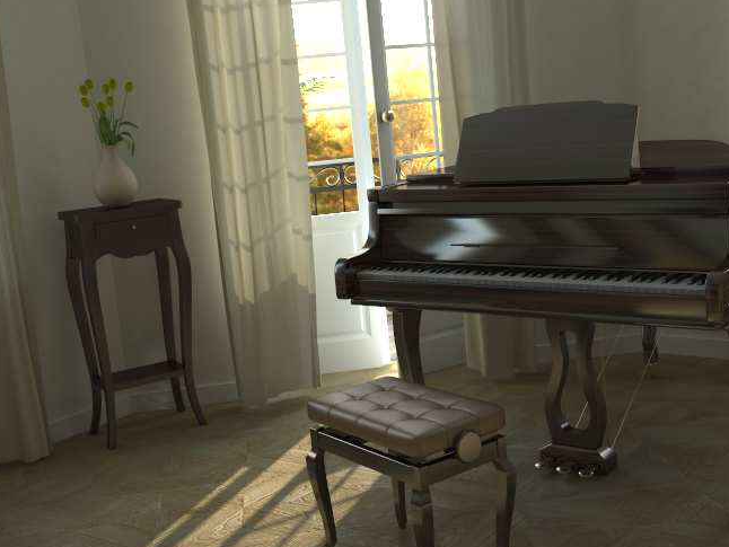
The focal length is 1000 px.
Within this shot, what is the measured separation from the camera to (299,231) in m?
5.09

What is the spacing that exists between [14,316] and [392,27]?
2377mm

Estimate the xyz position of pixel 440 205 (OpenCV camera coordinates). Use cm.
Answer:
(30, -26, 390)

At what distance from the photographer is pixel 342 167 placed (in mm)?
5529

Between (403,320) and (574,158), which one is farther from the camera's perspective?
(403,320)

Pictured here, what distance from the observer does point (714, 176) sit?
11.1 ft

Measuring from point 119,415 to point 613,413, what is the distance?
249 centimetres

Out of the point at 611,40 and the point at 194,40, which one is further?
the point at 611,40

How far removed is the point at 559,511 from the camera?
3.61 m

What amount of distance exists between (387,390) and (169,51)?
2496mm

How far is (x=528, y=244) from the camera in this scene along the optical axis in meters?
3.64

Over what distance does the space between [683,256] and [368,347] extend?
8.73ft

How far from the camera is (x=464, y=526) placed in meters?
3.56

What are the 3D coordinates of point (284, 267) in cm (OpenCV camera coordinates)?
(-41, -3, 516)

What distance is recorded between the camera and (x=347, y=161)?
5.52 meters

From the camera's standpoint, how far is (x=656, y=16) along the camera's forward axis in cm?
516

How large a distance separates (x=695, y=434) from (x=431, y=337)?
5.48ft

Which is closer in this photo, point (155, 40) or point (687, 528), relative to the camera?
point (687, 528)

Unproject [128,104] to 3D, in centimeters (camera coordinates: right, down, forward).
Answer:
(-120, -86, 503)

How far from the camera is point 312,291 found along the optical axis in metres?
5.09

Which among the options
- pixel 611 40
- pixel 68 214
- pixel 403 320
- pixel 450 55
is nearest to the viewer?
pixel 403 320

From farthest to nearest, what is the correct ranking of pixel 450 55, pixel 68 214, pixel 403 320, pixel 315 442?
pixel 450 55 > pixel 68 214 > pixel 403 320 > pixel 315 442

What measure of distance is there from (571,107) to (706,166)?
20.3 inches
